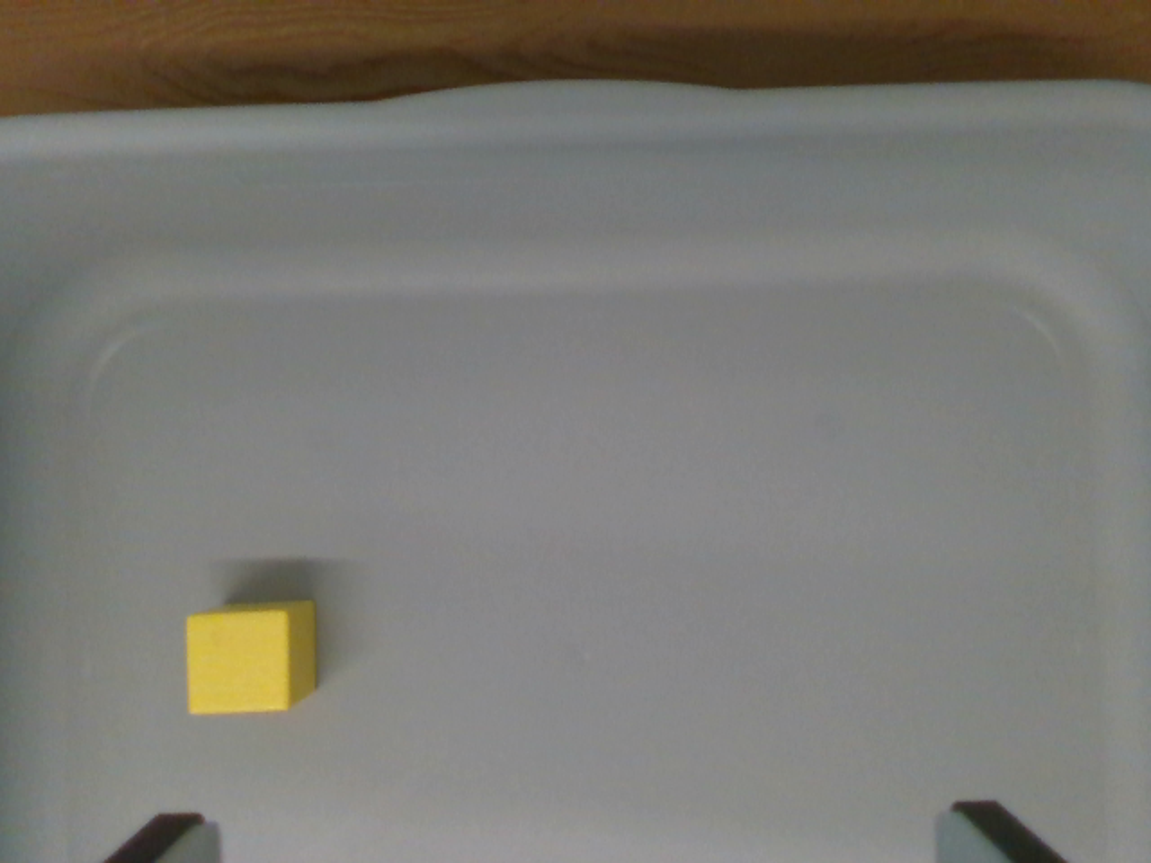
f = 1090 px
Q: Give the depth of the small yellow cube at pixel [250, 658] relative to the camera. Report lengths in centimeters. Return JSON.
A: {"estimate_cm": 47.7}
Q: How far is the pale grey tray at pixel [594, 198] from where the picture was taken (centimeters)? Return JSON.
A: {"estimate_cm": 50.6}
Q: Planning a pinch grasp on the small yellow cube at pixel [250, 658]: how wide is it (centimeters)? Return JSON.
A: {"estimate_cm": 5.7}
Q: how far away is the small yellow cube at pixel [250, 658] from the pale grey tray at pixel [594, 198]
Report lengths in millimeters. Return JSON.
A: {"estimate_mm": 255}
